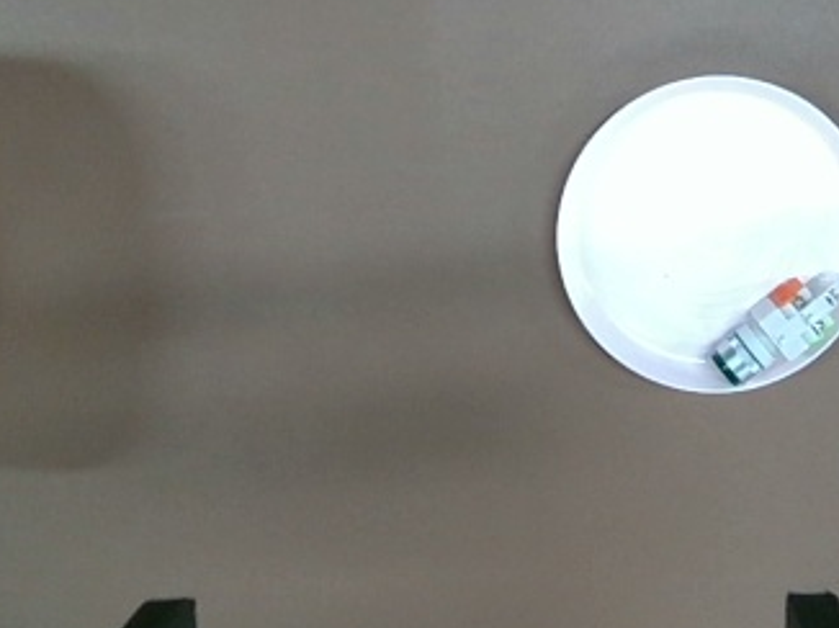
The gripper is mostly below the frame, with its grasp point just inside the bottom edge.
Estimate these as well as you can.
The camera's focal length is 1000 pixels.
- how much left or right till im lined up with the white plate at pixel (654,209)
Reply in plain English.
- That's 7.1 cm right.
- How far does the hand have to reach forward to get level with the white plate at pixel (654,209)? Reply in plain English.
- 43.1 cm from the fingertips.
